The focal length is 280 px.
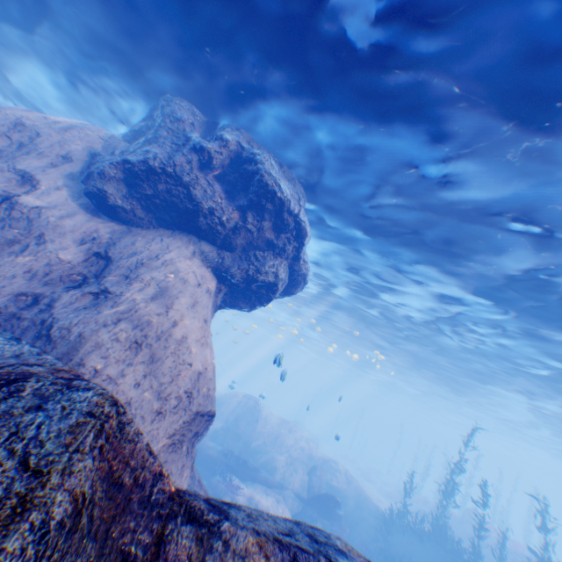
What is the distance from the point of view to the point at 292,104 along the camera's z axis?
7.46 meters

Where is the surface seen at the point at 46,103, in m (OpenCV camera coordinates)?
(-11.05, -8.39, 13.27)

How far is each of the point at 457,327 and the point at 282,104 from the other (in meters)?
14.3

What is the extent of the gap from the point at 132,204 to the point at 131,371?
4441 mm

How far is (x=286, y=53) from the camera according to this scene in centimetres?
636

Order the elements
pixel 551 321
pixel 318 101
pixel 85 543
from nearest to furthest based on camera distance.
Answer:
pixel 85 543
pixel 318 101
pixel 551 321

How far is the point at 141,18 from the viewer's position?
7191 millimetres

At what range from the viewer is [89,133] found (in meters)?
8.64

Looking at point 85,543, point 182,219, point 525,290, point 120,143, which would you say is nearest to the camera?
point 85,543

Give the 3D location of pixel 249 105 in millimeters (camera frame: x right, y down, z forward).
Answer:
(-902, -5070, 8133)

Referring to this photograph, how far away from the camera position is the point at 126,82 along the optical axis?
9578 millimetres

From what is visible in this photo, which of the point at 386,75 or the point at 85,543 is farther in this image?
the point at 386,75

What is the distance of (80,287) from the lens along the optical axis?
20.5 ft

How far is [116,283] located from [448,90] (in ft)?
26.5

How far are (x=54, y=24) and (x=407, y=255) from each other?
1414 centimetres

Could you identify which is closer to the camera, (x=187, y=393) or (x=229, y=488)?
(x=187, y=393)

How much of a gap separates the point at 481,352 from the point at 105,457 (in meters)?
20.3

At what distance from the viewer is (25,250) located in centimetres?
621

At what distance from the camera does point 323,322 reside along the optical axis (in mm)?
28156

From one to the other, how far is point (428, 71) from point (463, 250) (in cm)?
614

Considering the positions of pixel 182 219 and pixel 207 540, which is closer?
pixel 207 540

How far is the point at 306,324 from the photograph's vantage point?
32.6 m

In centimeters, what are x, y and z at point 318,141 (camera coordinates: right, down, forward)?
(109, -406, 820)
